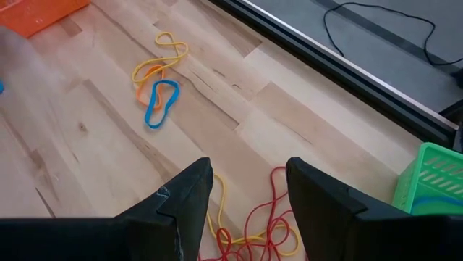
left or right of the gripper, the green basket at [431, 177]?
right
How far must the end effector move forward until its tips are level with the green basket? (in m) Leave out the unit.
0.106
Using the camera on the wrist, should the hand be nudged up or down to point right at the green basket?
down
